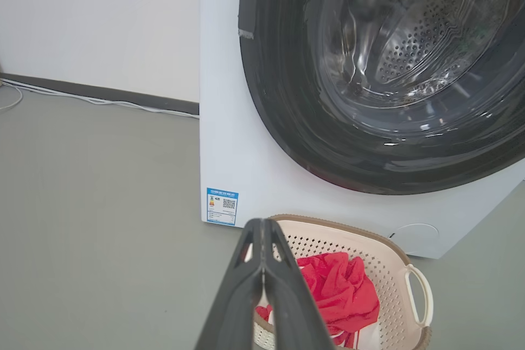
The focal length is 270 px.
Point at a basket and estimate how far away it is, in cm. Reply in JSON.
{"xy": [317, 236], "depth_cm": 55.8}
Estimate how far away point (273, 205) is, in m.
0.58
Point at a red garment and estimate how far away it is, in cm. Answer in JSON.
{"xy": [340, 285], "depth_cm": 49.0}
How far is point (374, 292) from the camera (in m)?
0.49
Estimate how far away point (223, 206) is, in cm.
58.9
